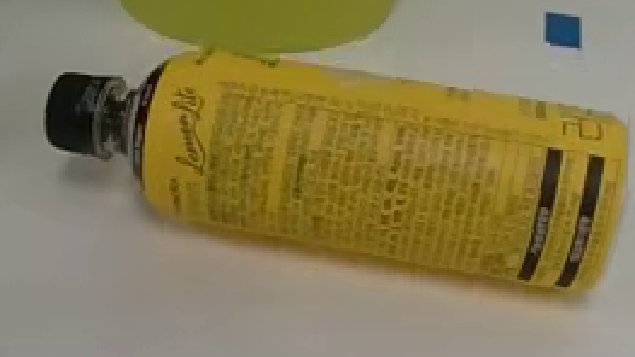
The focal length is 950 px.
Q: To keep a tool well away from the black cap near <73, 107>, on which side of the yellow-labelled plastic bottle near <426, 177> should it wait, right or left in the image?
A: right
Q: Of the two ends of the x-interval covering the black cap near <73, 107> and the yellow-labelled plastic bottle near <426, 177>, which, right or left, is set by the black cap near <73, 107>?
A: left
